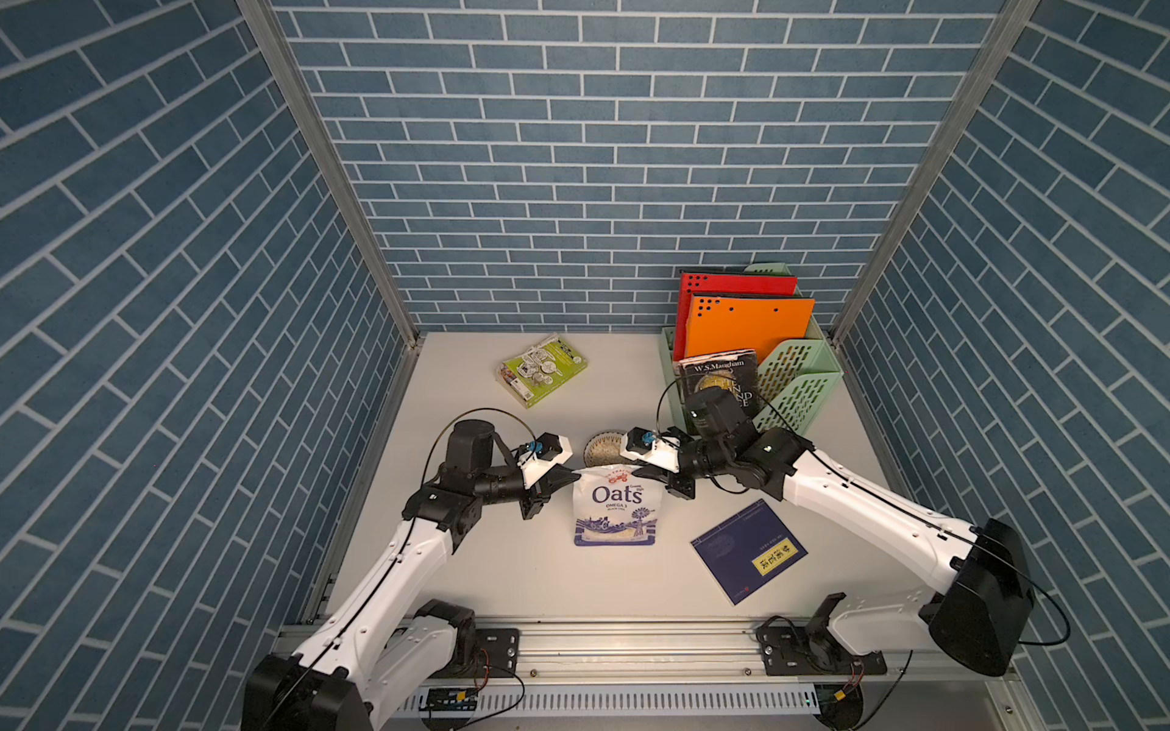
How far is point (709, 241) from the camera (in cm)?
104.2
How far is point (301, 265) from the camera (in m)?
0.827
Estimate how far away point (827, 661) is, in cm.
66.0
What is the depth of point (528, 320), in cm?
123.9
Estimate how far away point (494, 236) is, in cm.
103.5
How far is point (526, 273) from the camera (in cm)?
111.8
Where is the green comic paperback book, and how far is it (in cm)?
(530, 374), 110.7 cm
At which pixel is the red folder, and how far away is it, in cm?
(691, 284), 93.5 cm
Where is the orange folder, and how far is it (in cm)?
(715, 324), 90.4 cm
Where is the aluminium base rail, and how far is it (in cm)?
(558, 655), 76.4 cm
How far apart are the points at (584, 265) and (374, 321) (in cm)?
52.8
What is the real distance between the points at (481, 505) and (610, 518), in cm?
26.6
